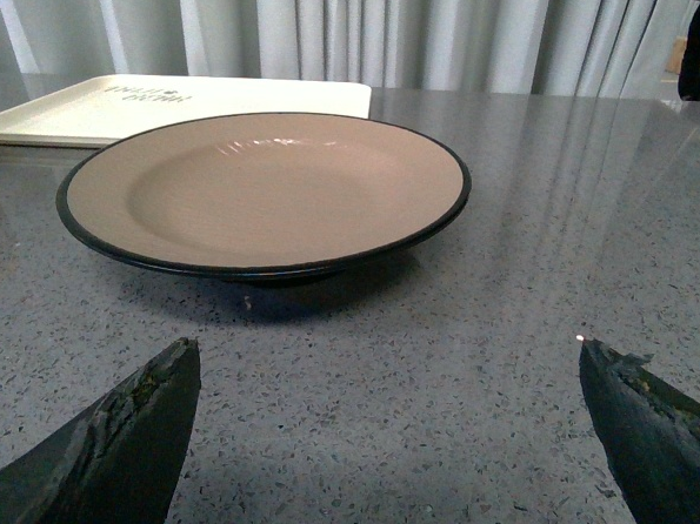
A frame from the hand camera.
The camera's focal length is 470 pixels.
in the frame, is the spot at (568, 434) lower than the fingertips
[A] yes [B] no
[A] yes
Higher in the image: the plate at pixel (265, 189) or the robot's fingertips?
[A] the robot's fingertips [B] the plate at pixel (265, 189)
[B] the plate at pixel (265, 189)
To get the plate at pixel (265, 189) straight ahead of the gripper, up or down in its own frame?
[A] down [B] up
[A] down
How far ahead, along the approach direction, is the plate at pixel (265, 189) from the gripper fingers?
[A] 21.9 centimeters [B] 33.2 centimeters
[A] 21.9 centimeters
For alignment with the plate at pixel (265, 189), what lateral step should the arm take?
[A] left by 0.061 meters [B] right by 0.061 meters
[A] left by 0.061 meters
